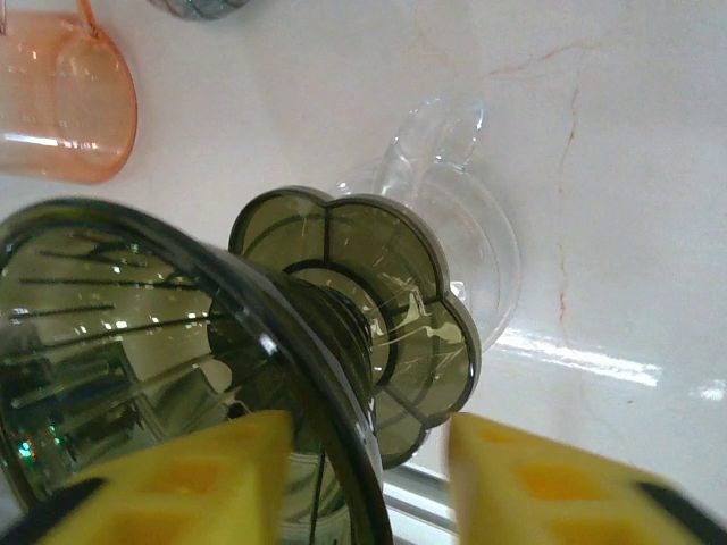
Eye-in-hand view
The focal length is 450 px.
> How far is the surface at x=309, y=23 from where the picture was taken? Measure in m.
It's about 0.224 m away.
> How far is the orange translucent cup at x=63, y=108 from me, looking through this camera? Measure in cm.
Maybe 30.5 cm.
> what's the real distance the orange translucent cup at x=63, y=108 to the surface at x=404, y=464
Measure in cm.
~32.9 cm
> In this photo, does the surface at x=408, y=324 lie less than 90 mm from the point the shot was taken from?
No
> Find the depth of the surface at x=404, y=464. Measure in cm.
Roughly 27.3 cm.
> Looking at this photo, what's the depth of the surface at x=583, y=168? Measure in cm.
The depth is 19.1 cm.
